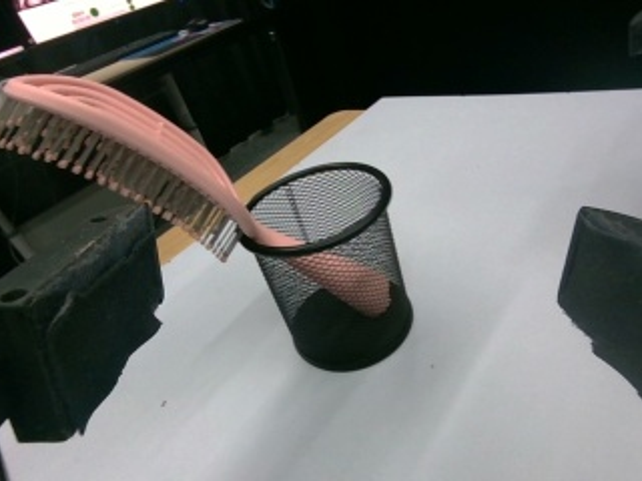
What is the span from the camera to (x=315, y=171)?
280mm

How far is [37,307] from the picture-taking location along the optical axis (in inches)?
2.51

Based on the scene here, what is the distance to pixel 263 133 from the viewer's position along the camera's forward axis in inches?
105.09

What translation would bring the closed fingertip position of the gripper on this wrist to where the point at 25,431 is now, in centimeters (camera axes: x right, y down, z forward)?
(-5.9, 2.8, -4.3)

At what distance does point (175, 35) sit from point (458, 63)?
0.957m

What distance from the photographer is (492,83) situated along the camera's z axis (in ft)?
3.811

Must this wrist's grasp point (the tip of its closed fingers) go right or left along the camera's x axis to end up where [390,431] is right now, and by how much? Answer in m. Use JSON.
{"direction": "right", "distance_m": 0.025}

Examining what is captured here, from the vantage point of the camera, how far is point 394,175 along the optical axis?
1.489 ft

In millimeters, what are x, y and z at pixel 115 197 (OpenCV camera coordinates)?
(-815, -171, 1739)

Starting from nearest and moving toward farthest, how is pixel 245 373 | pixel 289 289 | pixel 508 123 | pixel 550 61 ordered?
pixel 289 289, pixel 245 373, pixel 508 123, pixel 550 61

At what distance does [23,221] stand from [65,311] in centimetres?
175.3

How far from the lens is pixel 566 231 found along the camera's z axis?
31.3 centimetres

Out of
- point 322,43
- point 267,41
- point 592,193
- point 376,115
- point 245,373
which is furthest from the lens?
point 267,41

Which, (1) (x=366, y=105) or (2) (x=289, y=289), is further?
(1) (x=366, y=105)

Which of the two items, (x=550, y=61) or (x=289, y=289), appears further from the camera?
(x=550, y=61)

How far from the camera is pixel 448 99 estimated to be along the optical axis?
576mm

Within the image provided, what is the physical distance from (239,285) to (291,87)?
127.0cm

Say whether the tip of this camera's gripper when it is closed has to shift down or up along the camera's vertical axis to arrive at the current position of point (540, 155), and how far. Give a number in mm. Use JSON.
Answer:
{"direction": "up", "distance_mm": 82}

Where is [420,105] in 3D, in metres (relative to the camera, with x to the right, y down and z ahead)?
(0.135, -0.184, 0.589)

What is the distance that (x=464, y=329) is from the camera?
0.269 meters

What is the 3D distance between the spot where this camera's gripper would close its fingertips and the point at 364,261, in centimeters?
12.0

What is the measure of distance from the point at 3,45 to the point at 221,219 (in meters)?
1.565

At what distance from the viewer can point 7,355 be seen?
0.065 m

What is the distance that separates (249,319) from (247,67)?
94.48 inches

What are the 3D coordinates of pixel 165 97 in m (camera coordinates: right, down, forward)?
(-0.636, -0.588, 1.791)

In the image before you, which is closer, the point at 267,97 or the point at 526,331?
the point at 526,331

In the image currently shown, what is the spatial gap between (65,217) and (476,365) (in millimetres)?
1701
